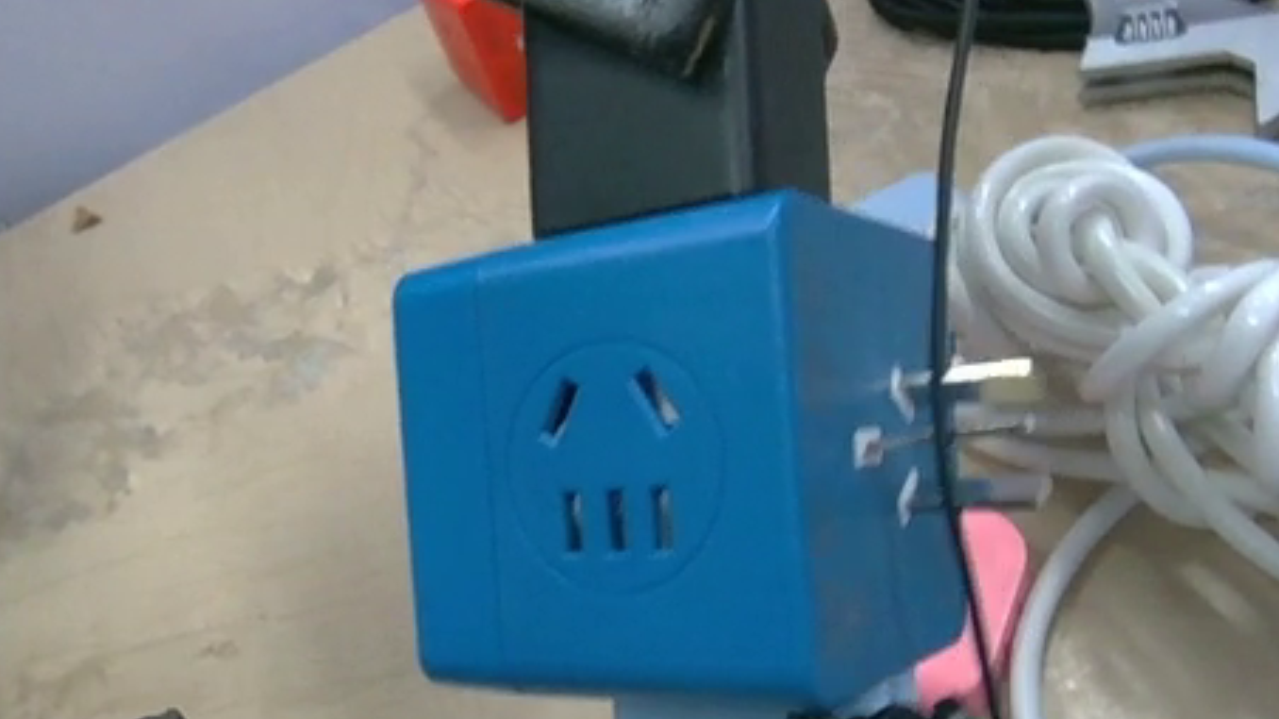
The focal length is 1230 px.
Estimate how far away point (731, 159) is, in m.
0.147
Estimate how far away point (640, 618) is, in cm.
14.7
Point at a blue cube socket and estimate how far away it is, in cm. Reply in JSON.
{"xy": [677, 530], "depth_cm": 14.3}
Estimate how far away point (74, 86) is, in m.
0.636
